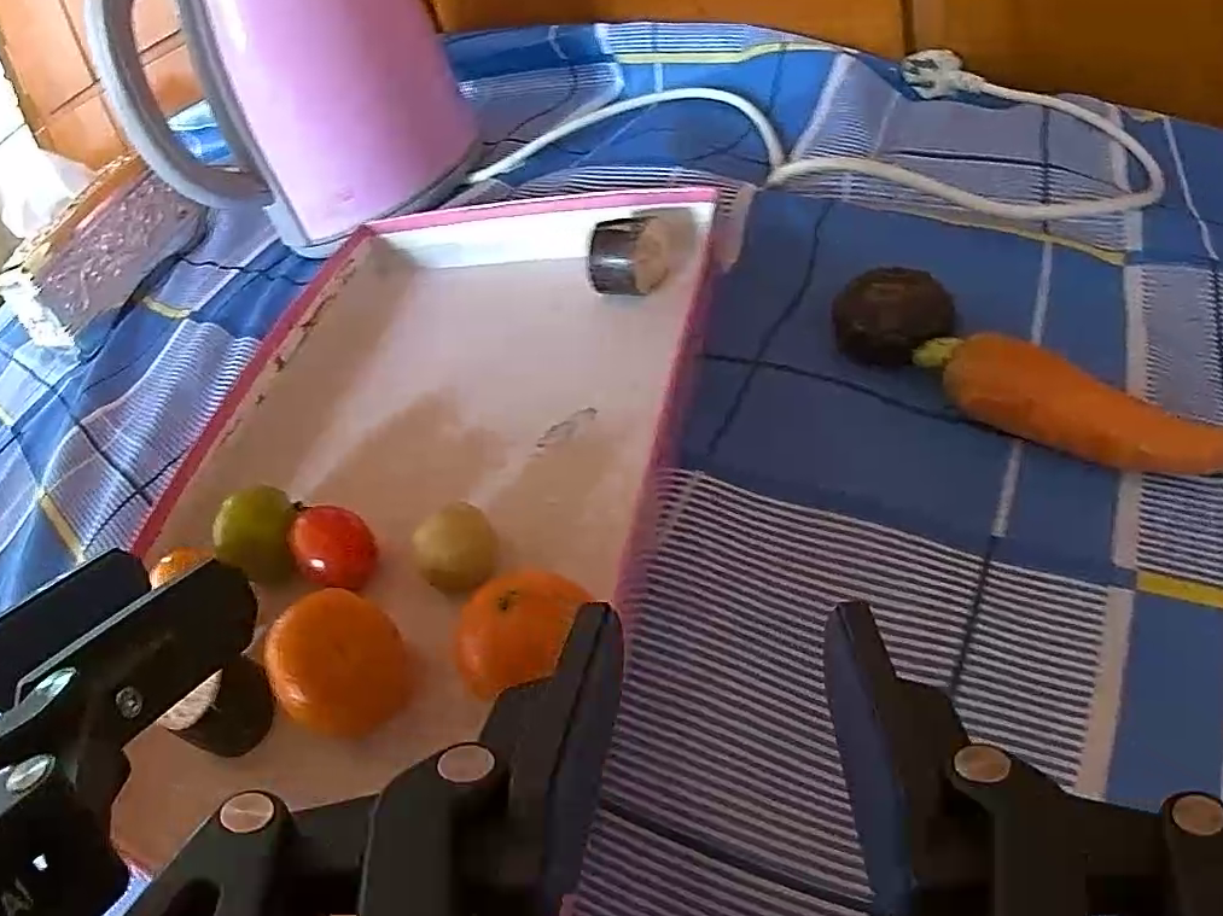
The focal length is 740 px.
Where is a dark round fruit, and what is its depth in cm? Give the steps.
Position in the image: (890, 310)
Edges: (830, 318), (957, 318)
Span in pixels = 957 - 830 = 127 px
Physical span ≈ 4.6 cm
Distance = focal length * physical span / span in pixels = 740 * 4.6 / 127 = 26.8 cm
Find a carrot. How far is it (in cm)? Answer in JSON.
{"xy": [1087, 408], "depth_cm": 20.9}
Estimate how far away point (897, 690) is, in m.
0.090
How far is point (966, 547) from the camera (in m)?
0.206
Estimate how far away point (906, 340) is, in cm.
24.8
